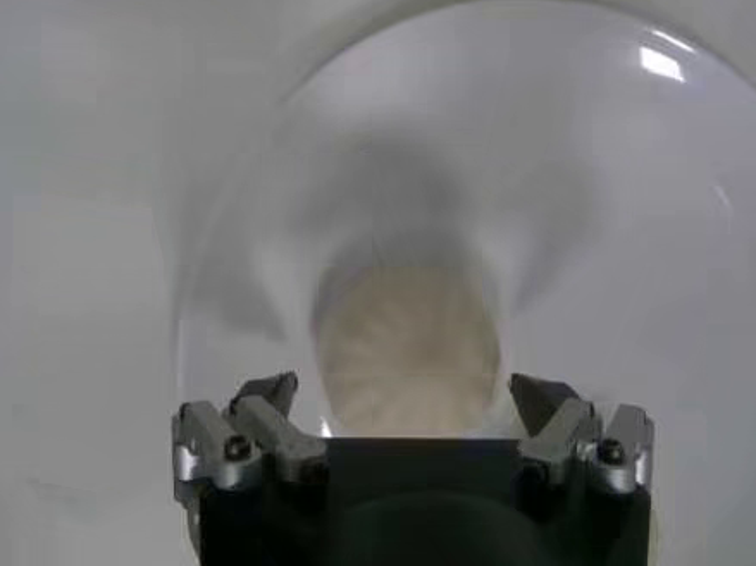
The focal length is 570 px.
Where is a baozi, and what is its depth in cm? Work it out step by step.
Location: (403, 344)
Endpoints: (316, 349), (500, 349)
Span in pixels = 500 - 316 = 184 px
Real span ~ 8.3 cm
Distance = focal length * real span / span in pixels = 570 * 8.3 / 184 = 25.7 cm
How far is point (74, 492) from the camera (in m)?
0.248
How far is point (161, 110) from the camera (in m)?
0.258
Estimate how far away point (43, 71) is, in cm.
25.4
